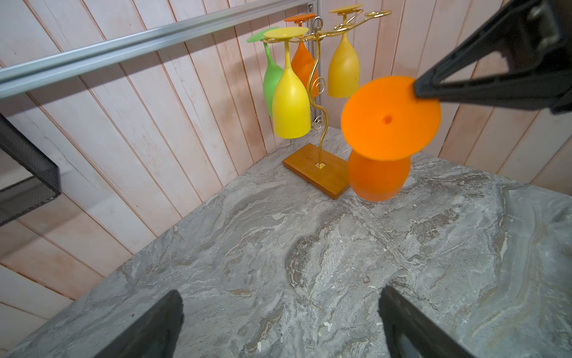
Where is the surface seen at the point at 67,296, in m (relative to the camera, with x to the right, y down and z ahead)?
(-0.483, 0.238, 0.453)

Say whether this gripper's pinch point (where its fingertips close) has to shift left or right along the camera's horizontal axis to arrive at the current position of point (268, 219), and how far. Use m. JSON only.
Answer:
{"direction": "left", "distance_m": 0.028}

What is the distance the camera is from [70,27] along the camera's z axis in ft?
1.093

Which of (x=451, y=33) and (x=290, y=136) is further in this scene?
(x=451, y=33)

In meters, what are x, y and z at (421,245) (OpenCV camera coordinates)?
(0.283, 0.115, 0.402)

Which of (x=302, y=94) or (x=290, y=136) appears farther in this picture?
(x=290, y=136)

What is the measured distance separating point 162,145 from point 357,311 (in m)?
0.535

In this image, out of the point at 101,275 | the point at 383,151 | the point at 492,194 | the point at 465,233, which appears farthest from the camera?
the point at 101,275

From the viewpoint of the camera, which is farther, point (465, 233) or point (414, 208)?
point (414, 208)

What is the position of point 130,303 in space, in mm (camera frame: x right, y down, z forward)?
(-314, 233, 419)

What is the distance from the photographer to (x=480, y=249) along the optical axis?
0.379m

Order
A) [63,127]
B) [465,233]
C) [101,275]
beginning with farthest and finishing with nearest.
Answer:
1. [101,275]
2. [465,233]
3. [63,127]

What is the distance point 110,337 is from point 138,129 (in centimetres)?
39.4

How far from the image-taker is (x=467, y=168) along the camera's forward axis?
520 mm

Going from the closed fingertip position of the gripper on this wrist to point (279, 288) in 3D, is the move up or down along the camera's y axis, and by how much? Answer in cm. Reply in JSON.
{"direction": "down", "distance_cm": 13.7}

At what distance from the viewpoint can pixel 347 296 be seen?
36.1 cm

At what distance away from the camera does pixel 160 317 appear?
7.7 centimetres

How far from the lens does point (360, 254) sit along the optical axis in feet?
1.347

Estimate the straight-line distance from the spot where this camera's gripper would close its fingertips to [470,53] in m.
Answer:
0.207

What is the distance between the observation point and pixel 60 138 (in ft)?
1.205

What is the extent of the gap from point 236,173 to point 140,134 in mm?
290

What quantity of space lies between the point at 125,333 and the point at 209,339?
1.165ft

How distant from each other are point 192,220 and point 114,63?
36.1 cm

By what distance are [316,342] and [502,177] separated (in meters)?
0.565

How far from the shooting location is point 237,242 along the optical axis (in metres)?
0.479

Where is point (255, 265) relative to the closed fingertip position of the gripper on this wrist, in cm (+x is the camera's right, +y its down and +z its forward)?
(-5.3, 11.2, 33.8)

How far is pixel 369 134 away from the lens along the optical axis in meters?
0.177
